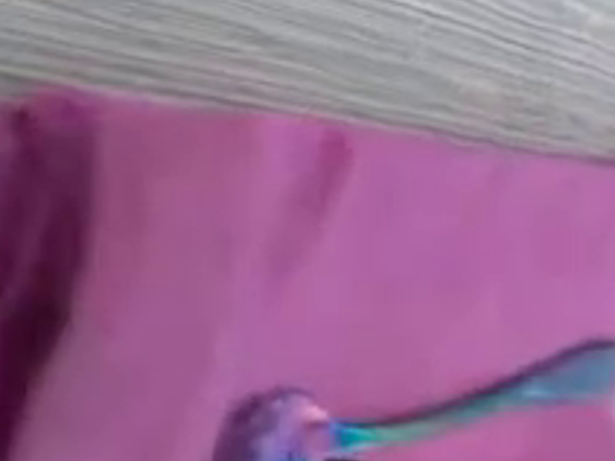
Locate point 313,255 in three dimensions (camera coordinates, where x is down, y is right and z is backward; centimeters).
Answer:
(0.5, 0.0, -17.9)

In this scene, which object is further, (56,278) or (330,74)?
(330,74)

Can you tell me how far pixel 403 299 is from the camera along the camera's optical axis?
0.672ft

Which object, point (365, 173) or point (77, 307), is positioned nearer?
point (77, 307)

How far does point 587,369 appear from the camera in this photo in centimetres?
27.6

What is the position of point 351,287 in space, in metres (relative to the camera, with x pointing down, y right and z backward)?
(0.011, 0.008, -0.190)

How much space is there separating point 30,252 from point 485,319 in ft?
0.42

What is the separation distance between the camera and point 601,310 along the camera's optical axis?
0.27 meters

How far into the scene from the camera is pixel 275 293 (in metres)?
0.17

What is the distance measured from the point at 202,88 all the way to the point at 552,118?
0.364ft

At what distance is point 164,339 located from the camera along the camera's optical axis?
153mm

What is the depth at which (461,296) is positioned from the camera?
0.22 metres

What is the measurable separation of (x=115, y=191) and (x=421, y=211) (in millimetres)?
80

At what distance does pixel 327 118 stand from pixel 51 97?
62 mm

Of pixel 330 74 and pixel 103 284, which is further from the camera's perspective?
pixel 330 74

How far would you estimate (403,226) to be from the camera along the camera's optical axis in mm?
199

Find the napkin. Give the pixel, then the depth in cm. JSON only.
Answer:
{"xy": [310, 366], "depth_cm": 18.6}

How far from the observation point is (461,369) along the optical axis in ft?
0.75
